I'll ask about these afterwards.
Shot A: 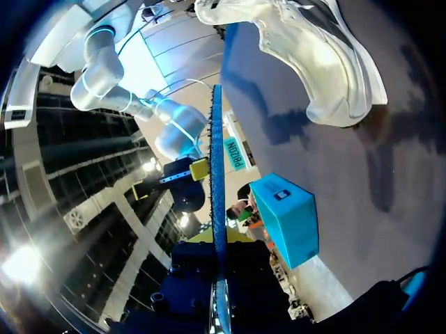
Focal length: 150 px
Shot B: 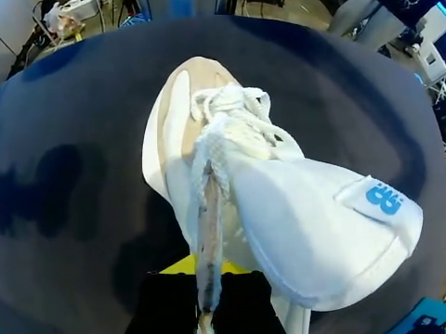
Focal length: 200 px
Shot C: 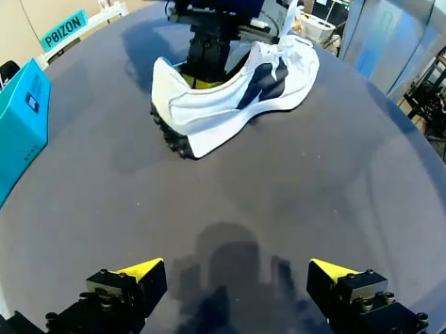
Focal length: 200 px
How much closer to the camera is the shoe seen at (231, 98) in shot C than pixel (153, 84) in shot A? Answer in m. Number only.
1.29
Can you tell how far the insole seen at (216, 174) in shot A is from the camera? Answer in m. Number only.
0.08
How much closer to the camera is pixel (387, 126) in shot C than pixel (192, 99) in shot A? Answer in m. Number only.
1.65
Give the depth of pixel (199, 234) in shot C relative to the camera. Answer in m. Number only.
0.21
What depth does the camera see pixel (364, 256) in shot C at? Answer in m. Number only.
0.18
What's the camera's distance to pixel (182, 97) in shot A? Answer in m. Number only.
1.88
